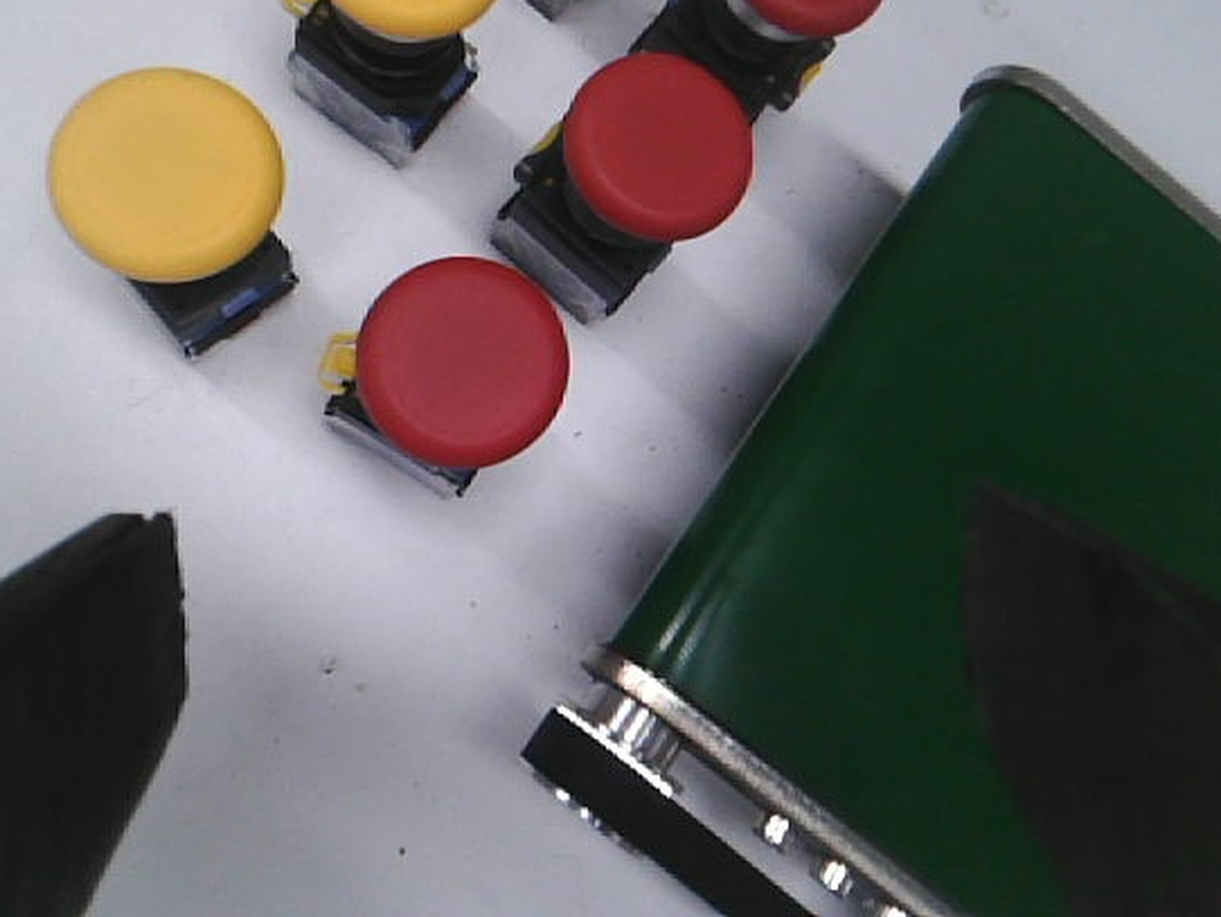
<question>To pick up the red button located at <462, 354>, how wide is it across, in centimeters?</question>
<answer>approx. 3.7 cm</answer>
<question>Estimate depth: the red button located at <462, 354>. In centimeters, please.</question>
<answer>approx. 19.4 cm</answer>
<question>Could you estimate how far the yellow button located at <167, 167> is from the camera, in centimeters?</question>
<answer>approx. 18.9 cm</answer>
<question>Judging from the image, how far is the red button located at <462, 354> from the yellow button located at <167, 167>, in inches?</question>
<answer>approx. 2.3 in</answer>
